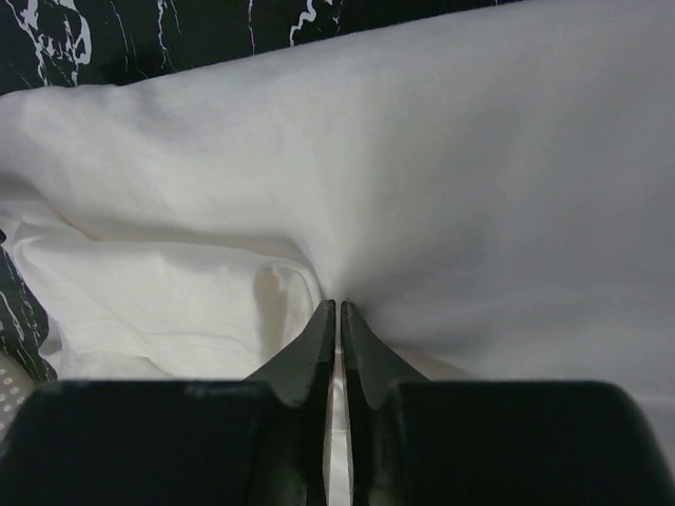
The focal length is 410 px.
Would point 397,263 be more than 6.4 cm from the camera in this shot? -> yes
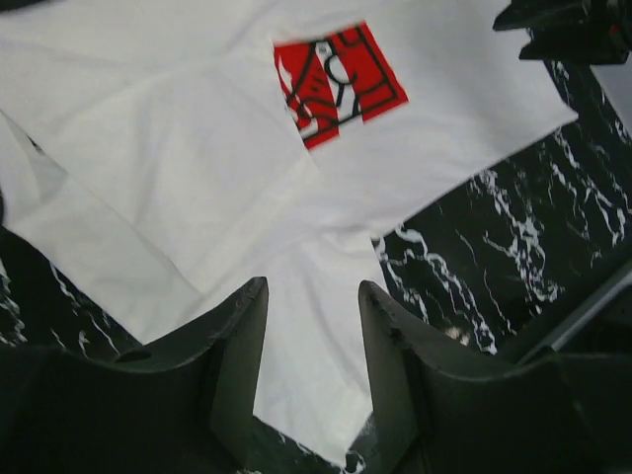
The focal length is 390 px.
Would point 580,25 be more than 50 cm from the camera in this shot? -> no
